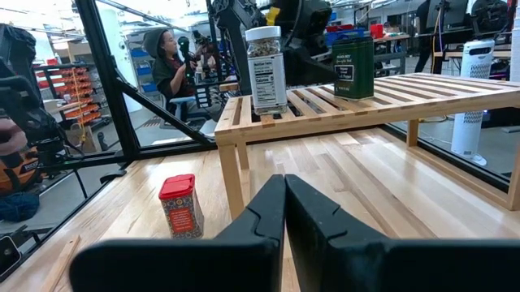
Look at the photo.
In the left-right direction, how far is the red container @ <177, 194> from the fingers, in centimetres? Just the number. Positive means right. -12.5
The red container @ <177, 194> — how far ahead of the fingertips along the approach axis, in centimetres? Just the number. 22.2
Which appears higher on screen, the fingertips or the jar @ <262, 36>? The jar @ <262, 36>
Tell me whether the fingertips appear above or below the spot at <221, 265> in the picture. Above
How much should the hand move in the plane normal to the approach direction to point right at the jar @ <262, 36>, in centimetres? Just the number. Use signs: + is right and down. (-0.7, -6.8)
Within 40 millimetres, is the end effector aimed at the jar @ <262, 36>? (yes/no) No
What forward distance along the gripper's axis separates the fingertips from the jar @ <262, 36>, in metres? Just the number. 0.268
